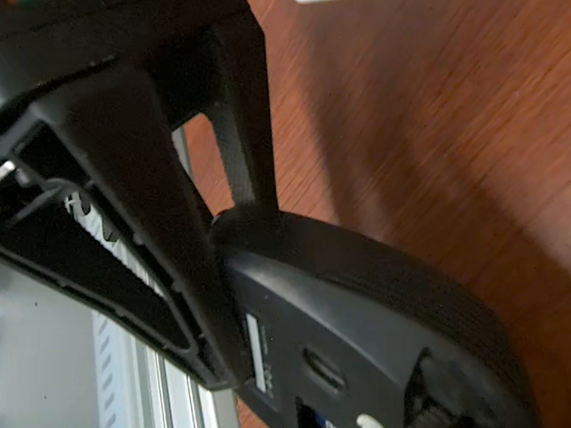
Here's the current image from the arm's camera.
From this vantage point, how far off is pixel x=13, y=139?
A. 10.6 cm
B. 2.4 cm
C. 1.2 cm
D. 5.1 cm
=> A.
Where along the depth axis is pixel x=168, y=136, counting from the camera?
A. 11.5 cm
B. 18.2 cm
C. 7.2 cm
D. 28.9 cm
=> A.
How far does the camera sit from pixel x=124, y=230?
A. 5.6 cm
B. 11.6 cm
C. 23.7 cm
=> B.
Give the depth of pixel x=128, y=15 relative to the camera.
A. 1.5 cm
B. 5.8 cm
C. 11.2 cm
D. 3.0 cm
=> C.
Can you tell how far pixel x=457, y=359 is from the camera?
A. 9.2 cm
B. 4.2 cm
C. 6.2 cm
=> A.
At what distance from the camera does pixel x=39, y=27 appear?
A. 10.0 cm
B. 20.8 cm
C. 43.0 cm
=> A.
